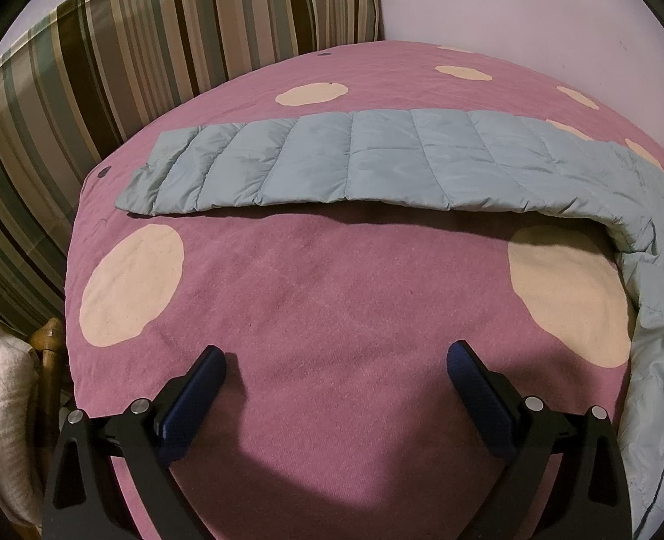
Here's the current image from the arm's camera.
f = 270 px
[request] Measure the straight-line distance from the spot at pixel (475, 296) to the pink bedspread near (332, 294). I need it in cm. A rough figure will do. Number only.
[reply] 7
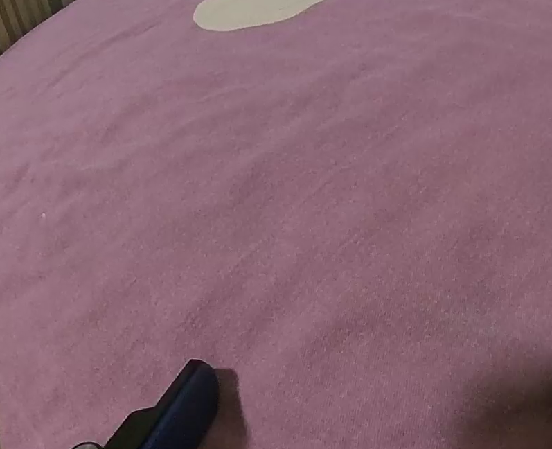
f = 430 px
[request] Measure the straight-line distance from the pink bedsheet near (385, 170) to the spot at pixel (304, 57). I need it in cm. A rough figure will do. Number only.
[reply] 9
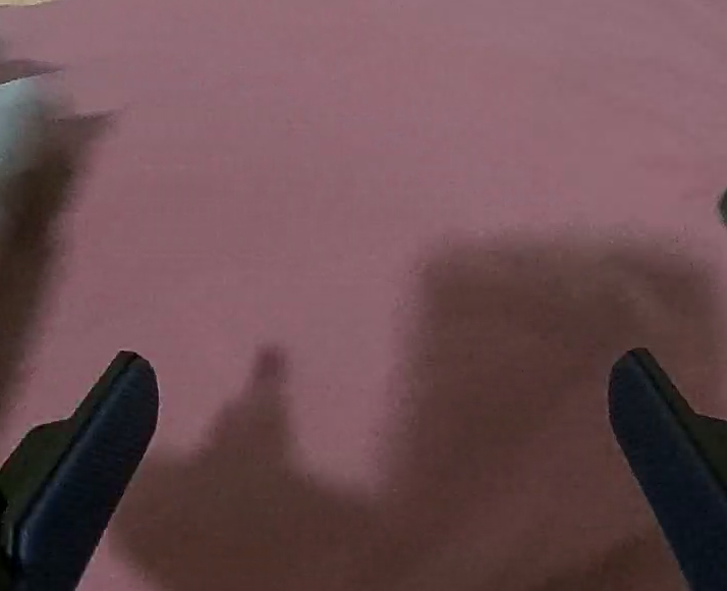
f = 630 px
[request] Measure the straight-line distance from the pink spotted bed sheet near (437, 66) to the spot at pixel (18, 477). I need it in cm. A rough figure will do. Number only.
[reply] 23
